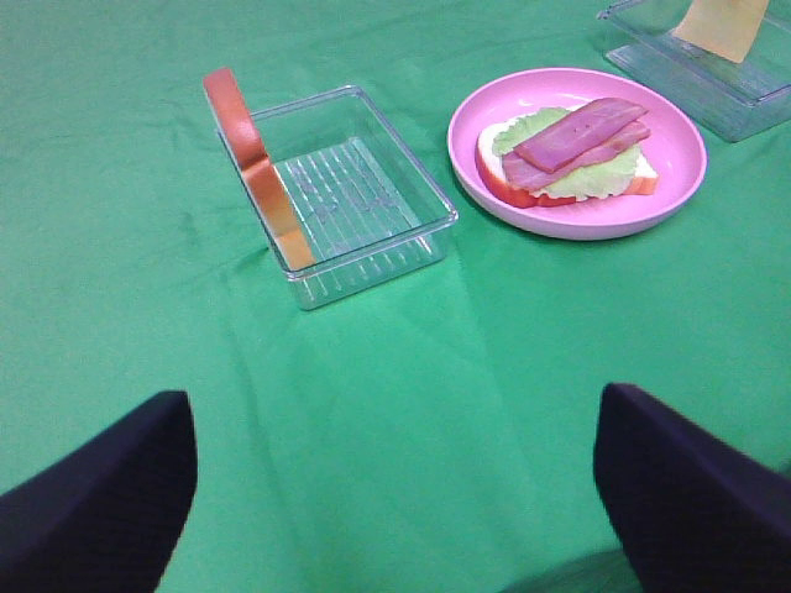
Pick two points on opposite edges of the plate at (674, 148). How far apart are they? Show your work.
Physical size ≈ 20.7 cm
Edges: (450, 153), (706, 153)
Size in the image = 706 − 450 = 256 px
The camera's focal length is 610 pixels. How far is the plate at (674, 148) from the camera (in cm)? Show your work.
Depth = focal length × physical size / size in the image = 610 × 20.7 / 256 = 49.3 cm
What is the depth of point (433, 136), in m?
0.575
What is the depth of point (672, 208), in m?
0.461
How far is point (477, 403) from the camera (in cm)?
39.4
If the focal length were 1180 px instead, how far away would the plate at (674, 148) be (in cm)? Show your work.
Depth = focal length × physical size / size in the image = 1180 × 20.7 / 256 = 95.4 cm
